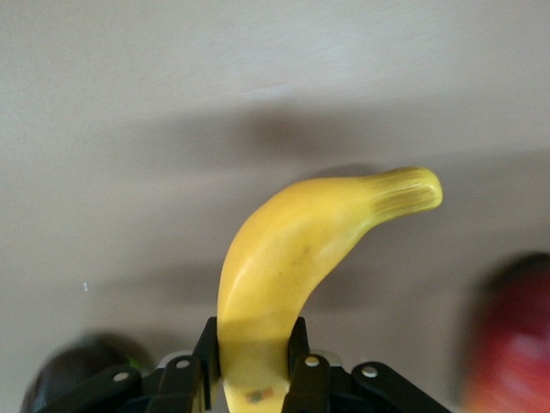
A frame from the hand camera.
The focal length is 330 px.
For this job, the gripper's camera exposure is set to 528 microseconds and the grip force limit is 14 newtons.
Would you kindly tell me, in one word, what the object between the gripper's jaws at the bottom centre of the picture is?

Banana

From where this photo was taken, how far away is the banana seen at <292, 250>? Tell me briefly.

Roughly 12 centimeters from the viewpoint.

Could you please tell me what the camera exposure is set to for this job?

The camera exposure is set to 528 microseconds.

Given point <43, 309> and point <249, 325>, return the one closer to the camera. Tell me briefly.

Point <249, 325>, it seems.

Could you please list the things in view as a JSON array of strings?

["yellow banana", "black gripper jaws", "red apple-like object", "dark rounded object", "greyish-beige surface"]

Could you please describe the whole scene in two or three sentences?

A yellow banana, which looks like a plastic or toy one, is held between the black jaws of a gripper above a plain greyish-beige surface. A blurry red, rounded object that looks like an apple is at the lower right, and a dark rounded object is partly visible at the lower left. Soft shadows fall across the surface.

